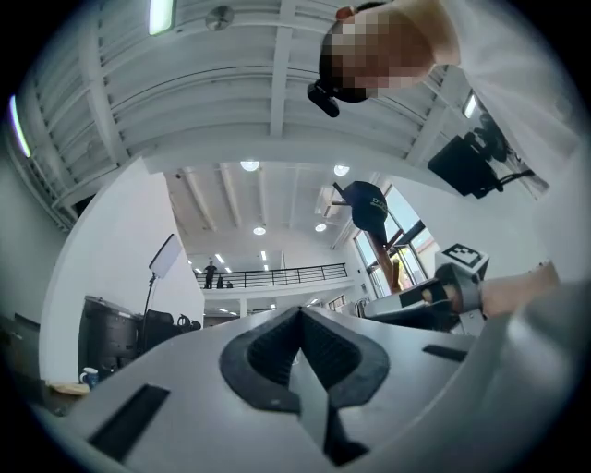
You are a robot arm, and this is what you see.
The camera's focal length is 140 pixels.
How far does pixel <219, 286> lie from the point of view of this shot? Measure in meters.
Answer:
5.71 meters
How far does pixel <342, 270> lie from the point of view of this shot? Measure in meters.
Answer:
7.21 meters
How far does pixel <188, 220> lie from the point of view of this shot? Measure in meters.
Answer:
5.68 meters
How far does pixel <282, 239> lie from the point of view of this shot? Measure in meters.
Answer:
7.13 meters
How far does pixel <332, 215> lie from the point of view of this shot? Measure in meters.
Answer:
6.61 meters
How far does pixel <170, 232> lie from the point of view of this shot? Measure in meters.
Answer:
2.43 meters
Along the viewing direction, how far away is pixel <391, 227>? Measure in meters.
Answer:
4.86 meters
